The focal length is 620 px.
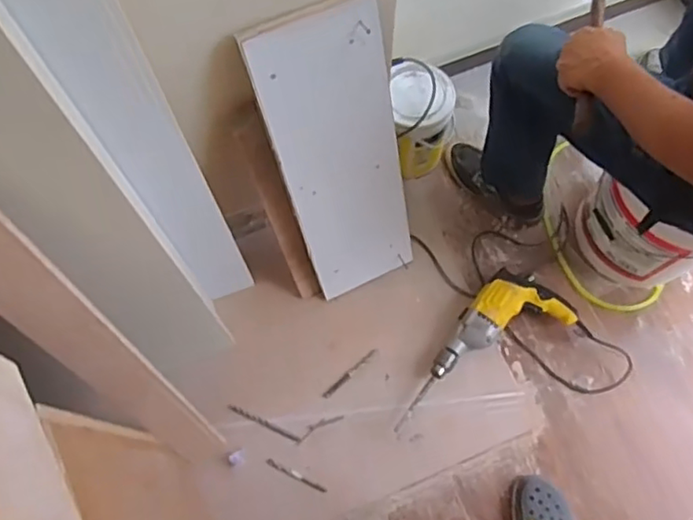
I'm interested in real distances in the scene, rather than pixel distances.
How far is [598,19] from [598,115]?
15.6 centimetres

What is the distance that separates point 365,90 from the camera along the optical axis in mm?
990

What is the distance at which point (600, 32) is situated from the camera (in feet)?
3.006

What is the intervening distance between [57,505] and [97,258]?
31.0 centimetres

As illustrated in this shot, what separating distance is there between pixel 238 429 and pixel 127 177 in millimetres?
585

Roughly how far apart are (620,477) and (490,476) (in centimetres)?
25.9

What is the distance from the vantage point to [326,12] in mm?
870

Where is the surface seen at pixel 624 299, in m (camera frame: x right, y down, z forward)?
(0.616, 0.086, 1.364)

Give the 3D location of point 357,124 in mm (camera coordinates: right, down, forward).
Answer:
(19, -227, 1034)

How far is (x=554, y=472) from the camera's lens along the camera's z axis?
124.3 cm

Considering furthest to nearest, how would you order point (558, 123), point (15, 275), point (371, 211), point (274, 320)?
point (274, 320)
point (371, 211)
point (558, 123)
point (15, 275)

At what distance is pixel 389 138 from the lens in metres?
1.074

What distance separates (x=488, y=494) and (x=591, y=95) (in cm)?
78.1

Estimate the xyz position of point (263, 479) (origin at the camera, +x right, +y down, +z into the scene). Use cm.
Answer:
(-16.2, 42.7, 123.4)

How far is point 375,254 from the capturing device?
128.8 centimetres

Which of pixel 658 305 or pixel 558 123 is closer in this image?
pixel 558 123

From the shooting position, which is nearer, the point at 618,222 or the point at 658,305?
the point at 618,222

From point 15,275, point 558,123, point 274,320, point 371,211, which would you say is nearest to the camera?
point 15,275

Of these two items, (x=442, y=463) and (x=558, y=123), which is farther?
(x=442, y=463)

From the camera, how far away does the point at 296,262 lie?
124.8 cm

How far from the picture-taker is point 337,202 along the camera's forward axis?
1142 mm

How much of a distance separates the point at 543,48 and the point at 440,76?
0.309 m

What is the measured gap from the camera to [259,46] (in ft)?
2.817
